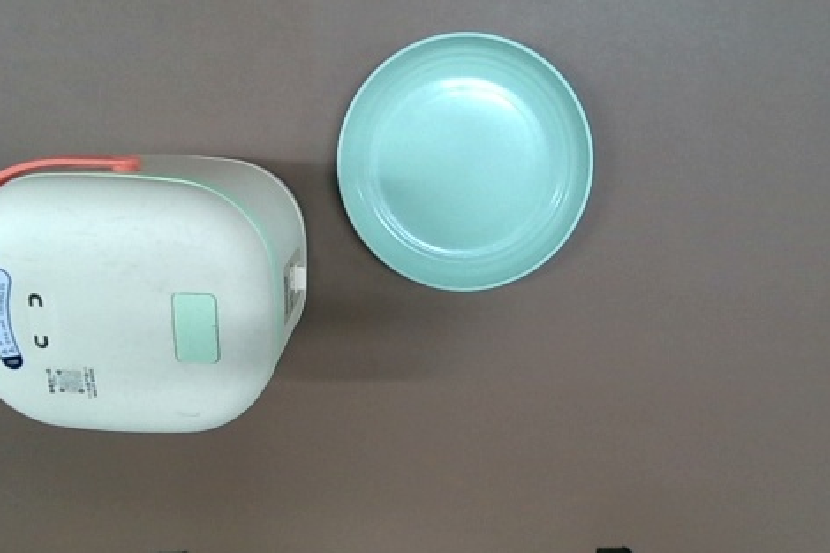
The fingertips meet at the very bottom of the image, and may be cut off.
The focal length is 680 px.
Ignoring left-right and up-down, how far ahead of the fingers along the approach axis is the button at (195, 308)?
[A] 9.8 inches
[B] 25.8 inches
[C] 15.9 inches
[A]
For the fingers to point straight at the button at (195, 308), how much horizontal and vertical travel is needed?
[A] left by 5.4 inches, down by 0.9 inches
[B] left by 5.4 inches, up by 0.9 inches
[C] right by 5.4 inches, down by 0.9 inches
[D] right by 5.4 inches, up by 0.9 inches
[B]
